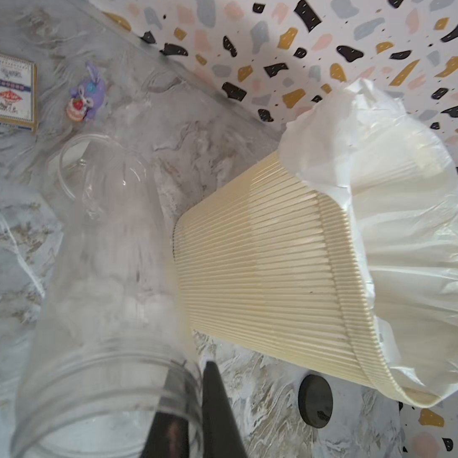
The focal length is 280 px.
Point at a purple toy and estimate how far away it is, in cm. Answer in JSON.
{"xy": [86, 93], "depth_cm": 38.8}
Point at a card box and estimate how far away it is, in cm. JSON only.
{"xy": [9, 86], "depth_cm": 36.0}
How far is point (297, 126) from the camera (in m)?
0.258
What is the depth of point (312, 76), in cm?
54.4
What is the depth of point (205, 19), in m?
0.460
